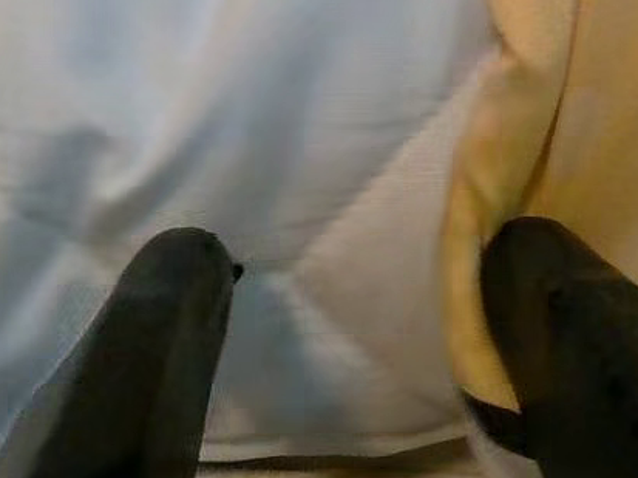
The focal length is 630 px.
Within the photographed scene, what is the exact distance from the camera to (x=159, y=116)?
102 millimetres

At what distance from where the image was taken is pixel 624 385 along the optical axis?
0.067 meters

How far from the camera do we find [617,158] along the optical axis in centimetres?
9.8

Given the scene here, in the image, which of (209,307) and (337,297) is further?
(337,297)

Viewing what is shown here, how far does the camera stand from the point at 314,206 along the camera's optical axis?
107mm

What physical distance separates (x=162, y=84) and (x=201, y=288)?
0.037m

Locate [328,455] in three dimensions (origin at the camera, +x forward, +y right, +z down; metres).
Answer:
(0.129, 0.002, 0.044)

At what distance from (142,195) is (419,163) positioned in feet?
0.154

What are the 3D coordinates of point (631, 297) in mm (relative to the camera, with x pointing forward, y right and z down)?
(76, 37, 7)

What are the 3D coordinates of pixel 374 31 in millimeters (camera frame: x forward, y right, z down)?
(96, 9, -32)

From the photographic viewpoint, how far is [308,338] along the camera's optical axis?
11.8 centimetres

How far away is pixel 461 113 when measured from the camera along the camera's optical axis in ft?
0.330

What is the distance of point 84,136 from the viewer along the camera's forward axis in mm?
104

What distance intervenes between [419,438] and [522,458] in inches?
1.28

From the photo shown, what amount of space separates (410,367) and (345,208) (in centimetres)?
3.2

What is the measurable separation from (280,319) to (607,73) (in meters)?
0.069

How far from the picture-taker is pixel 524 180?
0.099 meters

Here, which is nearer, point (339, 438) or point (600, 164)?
point (600, 164)

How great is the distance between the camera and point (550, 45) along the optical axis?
0.092 meters

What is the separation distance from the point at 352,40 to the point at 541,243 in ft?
0.137
